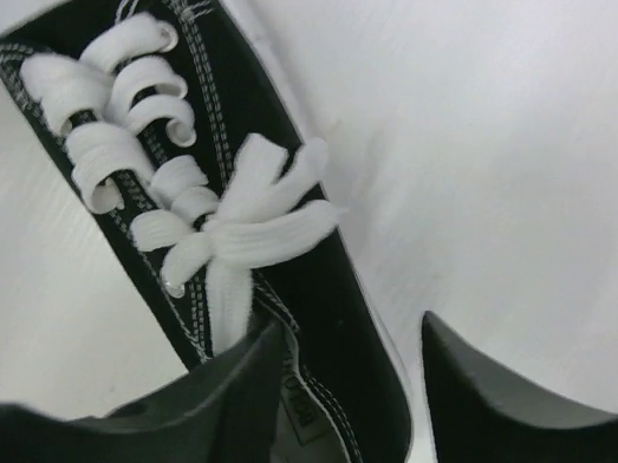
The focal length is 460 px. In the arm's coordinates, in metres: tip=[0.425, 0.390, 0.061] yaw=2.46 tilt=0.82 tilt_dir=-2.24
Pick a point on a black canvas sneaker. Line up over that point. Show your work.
Black canvas sneaker: pixel (148, 82)
Spot straight below the gripper: (351, 321)
Error right in the image ≈ -0.057 m
Error up in the image ≈ 0.072 m
Image right, in the arm's axes = (cos(yaw), sin(yaw)) = (cos(2.46), sin(2.46)) = (-0.777, 0.630)
Image up, in the arm's axes = (-sin(yaw), cos(yaw)) = (-0.630, -0.777)
Move = error right · image right + error up · image up = -0.057 · (-0.777, 0.630) + 0.072 · (-0.630, -0.777) = (-0.001, -0.092) m
Goal = tip + move = (0.425, 0.390) + (-0.001, -0.092) = (0.424, 0.298) m
Distance to move = √((-0.001)² + (-0.092)²) = 0.092 m
Lined up before moving (within 0.02 m)? 0.092 ≥ 0.02, so no
